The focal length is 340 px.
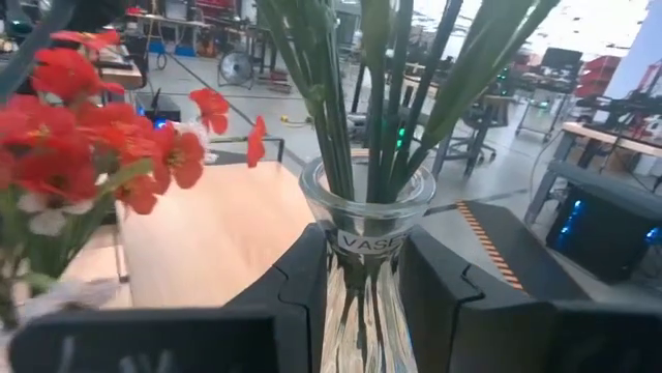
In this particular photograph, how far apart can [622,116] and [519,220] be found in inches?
41.45

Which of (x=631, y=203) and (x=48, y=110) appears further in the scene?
(x=631, y=203)

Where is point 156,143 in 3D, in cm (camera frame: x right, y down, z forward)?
(-8.8, -2.1, 16.9)

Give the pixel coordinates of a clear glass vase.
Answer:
(368, 258)

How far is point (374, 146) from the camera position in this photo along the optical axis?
3.21 inches

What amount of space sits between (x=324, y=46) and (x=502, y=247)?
2.637m

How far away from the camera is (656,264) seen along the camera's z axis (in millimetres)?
2374

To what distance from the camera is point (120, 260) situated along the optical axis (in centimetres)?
23.2

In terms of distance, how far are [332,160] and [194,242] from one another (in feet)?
0.668

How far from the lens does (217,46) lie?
454.7 centimetres

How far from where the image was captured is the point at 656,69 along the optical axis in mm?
2369

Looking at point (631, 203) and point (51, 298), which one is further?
point (631, 203)

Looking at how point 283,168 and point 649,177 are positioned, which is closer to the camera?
point 283,168

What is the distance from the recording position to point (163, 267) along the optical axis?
0.224 metres

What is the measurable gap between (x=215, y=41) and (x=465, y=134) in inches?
136.26

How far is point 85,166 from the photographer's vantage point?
6.55 inches

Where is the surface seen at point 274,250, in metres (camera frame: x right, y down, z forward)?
(-0.043, 0.051, 0.261)

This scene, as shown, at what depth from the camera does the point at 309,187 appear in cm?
8.9
